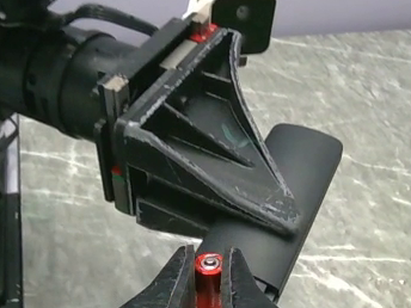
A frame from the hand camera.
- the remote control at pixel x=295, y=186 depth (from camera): 20.9 centimetres.
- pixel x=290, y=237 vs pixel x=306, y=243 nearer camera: Pixel x=290, y=237.
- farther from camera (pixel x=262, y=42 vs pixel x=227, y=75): Pixel x=262, y=42.
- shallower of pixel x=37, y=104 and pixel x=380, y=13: Pixel x=37, y=104.
